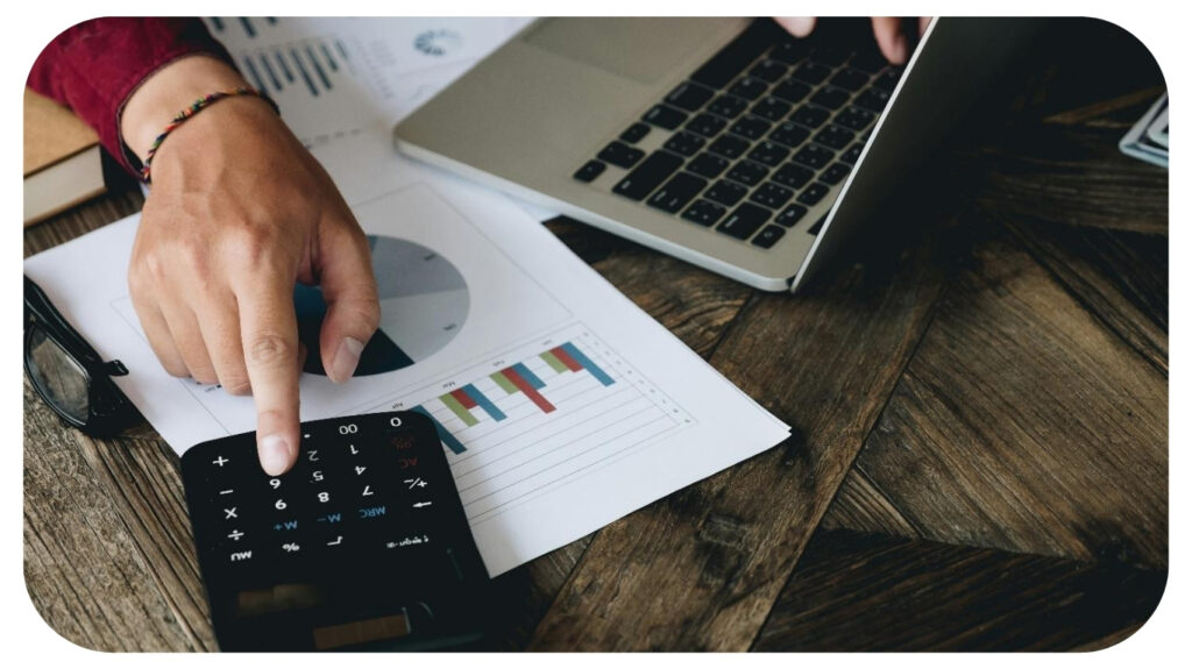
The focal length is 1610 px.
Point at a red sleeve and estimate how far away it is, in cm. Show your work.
Position in the image: (114, 68)
Opposite edges: (43, 94), (205, 28)
Span in the image = sqrt((205 - 43)^2 + (94 - 28)^2) = 175 px
Actual span ≈ 7.9 cm
Distance = focal length * actual span / span in the image = 1610 * 7.9 / 175 = 72.7 cm
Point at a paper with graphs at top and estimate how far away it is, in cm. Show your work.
Position in the image: (466, 358)
Opposite edges: (32, 257), (777, 442)
Span in the image = sqrt((777 - 32)^2 + (442 - 257)^2) = 768 px
Actual span ≈ 30.5 cm
Distance = focal length * actual span / span in the image = 1610 * 30.5 / 768 = 63.9 cm
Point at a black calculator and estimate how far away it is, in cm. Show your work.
Position in the image: (338, 541)
Opposite edges: (192, 519), (483, 564)
Span in the image = sqrt((483 - 192)^2 + (564 - 519)^2) = 294 px
Actual span ≈ 10.3 cm
Distance = focal length * actual span / span in the image = 1610 * 10.3 / 294 = 56.4 cm
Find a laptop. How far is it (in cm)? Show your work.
Position in the image: (708, 127)
Opposite edges: (394, 133), (960, 113)
Span in the image = sqrt((960 - 394)^2 + (133 - 113)^2) = 566 px
Actual span ≈ 25.5 cm
Distance = focal length * actual span / span in the image = 1610 * 25.5 / 566 = 72.5 cm
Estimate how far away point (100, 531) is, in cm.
58.5
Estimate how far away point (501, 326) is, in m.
0.656
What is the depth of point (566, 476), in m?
0.600
